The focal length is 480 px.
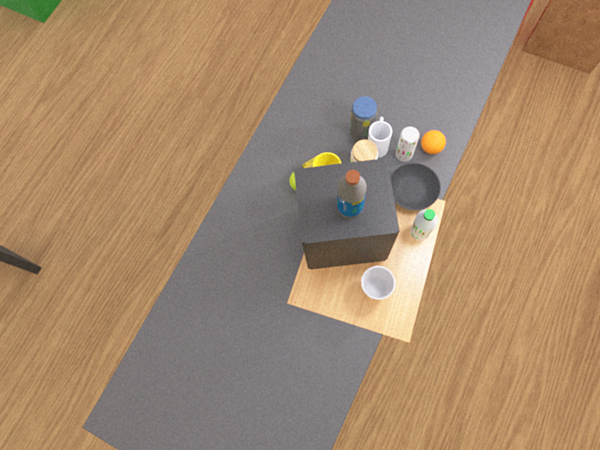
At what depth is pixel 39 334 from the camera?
2.38 m

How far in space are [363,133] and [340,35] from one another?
425mm

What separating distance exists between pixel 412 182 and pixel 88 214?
1.83m

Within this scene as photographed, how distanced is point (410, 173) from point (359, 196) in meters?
0.50

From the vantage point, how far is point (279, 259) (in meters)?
1.44

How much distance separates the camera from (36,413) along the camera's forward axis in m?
2.26

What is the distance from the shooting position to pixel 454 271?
2340 millimetres

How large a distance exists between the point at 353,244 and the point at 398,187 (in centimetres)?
36.1

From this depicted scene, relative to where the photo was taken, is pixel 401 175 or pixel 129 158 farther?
pixel 129 158

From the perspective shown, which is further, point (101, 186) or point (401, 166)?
point (101, 186)

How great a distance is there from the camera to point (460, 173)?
98.22 inches

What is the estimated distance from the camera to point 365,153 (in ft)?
4.53

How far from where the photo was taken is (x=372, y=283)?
4.567 feet

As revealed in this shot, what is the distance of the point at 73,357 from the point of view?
91.86 inches

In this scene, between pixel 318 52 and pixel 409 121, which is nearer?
pixel 409 121

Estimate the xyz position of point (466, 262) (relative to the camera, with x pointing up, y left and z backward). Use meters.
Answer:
(-0.182, -0.812, -2.350)

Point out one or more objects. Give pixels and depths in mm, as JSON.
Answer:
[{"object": "can", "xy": [407, 143], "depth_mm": 1393}, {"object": "jar", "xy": [363, 117], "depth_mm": 1403}, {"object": "mug", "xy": [381, 134], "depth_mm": 1503}, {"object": "cup", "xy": [378, 283], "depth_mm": 1392}]

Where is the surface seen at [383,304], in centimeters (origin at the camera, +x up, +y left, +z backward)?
(-22.6, -23.9, -137.6)
